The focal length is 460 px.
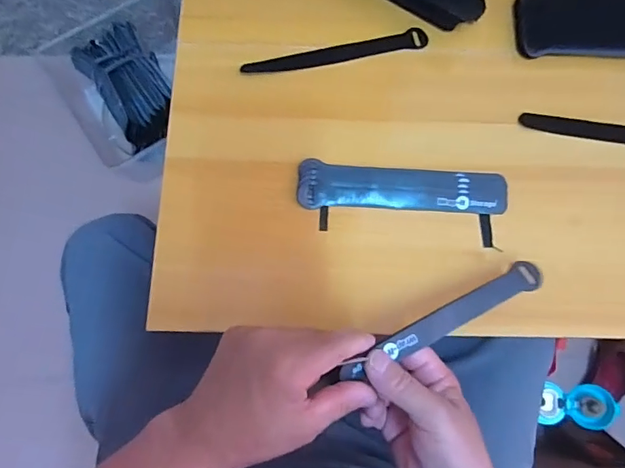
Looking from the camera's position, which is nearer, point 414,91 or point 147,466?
point 147,466

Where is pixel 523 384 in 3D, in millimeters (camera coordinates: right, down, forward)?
(223, 160, 482)

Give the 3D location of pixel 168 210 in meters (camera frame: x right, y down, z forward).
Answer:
(-0.135, -0.022, 0.436)

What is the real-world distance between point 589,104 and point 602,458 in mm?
577

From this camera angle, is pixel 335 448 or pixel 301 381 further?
pixel 335 448

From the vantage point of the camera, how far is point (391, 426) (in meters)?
0.37

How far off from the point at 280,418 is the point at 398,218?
0.773ft

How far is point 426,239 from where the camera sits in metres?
0.45

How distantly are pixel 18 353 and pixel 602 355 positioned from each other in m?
1.28

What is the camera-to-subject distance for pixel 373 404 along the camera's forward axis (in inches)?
13.27

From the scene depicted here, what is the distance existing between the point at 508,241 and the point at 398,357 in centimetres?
17.6

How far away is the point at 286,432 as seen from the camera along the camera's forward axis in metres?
0.29

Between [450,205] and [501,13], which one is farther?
[501,13]

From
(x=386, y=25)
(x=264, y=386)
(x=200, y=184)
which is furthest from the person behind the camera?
(x=386, y=25)

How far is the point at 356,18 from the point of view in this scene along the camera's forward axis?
0.49 m

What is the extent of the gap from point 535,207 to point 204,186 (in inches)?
12.85

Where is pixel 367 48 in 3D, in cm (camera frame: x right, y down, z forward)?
(5.9, -19.8, 49.5)

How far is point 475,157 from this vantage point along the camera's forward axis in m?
0.46

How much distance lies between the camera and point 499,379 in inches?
18.89

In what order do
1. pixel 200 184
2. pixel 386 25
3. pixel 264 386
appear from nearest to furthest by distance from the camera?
1. pixel 264 386
2. pixel 200 184
3. pixel 386 25

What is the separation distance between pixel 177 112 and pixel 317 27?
6.81 inches

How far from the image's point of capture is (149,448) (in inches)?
11.76

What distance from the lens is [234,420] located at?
0.932 feet
